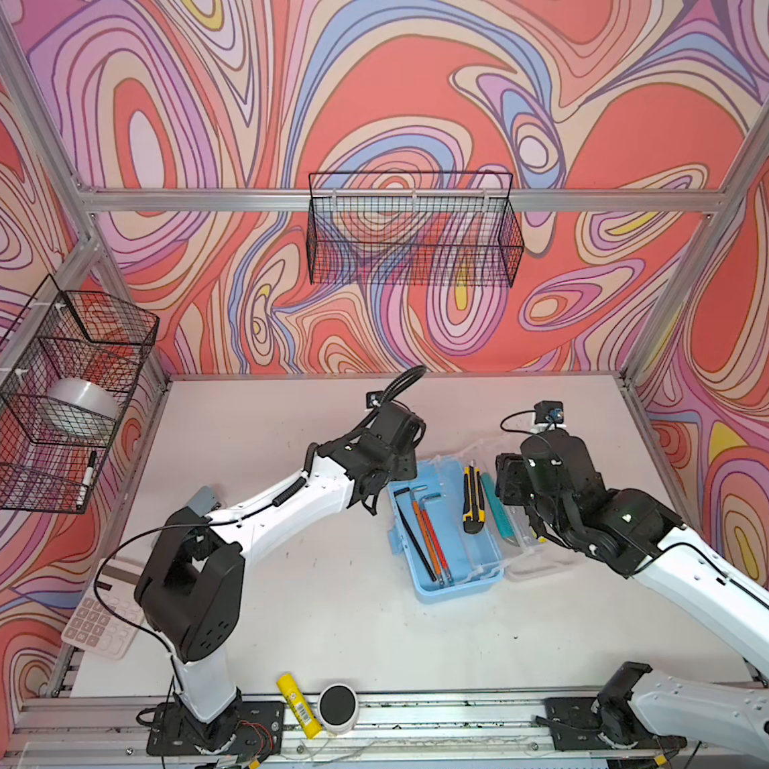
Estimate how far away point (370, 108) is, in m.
0.84
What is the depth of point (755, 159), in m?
0.85
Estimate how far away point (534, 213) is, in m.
0.98
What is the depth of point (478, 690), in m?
0.80
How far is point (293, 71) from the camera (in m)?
0.79
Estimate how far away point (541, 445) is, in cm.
56.5
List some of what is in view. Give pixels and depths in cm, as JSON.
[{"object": "yellow black utility knife", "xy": [474, 519], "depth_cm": 88.1}, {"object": "black large hex key", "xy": [398, 493], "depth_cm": 101.4}, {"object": "orange handled hex key", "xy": [442, 568], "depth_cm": 91.0}, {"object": "black white tape roll", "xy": [337, 703], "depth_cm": 72.4}, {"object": "grey duct tape roll", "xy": [85, 393], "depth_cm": 75.5}, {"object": "yellow glue stick", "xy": [312, 725], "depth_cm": 73.2}]
